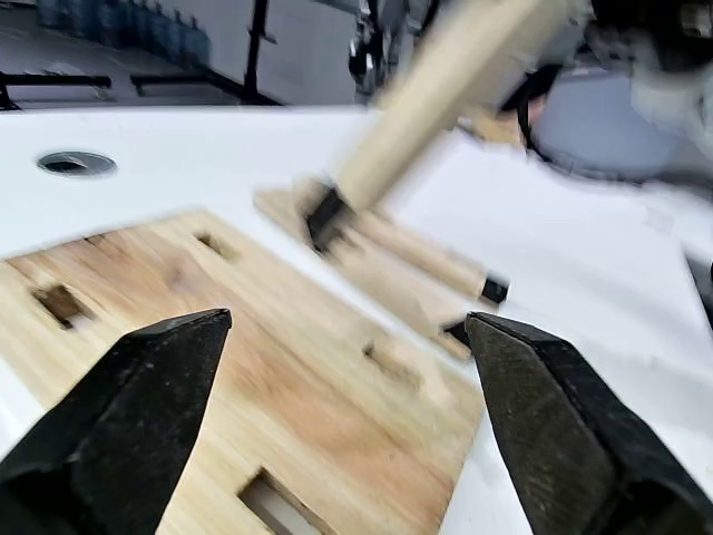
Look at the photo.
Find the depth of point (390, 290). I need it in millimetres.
roughly 290 mm
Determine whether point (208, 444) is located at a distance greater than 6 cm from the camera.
yes
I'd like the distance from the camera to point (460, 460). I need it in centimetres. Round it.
roughly 17 cm
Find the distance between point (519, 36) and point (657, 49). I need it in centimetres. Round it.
roughly 8 cm
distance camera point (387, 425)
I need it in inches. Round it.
roughly 7 in
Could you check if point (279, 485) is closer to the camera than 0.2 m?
yes
